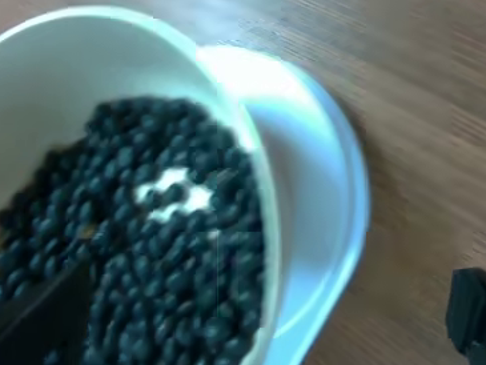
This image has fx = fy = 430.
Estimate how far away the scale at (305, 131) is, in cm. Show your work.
Actual size ≈ 12.3 cm
Edges: (269, 56), (325, 319)
Size in the image = √((325 − 269)² + (319 − 56)²) = 269 px
Depth = focal length × actual size ÷ size in the image = 430 × 12.3 ÷ 269 = 19.7 cm
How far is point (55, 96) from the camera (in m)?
0.20
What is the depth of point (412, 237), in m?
0.20
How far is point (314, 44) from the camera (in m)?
0.23
